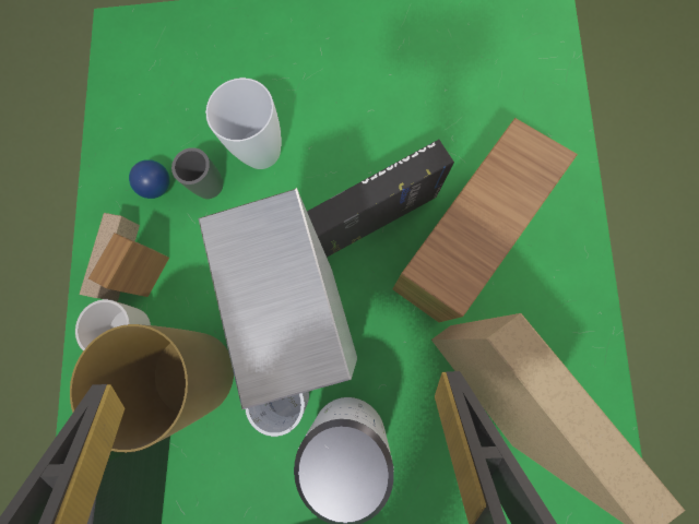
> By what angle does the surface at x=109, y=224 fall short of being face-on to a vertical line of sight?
0 degrees
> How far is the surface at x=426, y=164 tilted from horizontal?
0 degrees
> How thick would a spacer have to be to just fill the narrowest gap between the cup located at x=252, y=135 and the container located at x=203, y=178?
0.8 in
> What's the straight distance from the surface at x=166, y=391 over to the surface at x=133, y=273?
4.7 in
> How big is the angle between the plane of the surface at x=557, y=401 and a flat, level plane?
0 degrees
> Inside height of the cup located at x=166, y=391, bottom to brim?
4.7 in
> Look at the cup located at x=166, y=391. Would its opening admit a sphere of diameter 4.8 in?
No
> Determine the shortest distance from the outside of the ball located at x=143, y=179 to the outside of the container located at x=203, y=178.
0.7 in
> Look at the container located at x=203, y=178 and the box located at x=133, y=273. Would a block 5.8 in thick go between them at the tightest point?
No
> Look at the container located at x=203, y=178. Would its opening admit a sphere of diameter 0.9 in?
Yes
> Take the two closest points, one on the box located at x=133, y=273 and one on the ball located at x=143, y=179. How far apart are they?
2.0 in
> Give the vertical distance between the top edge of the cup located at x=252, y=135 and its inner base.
3.0 in
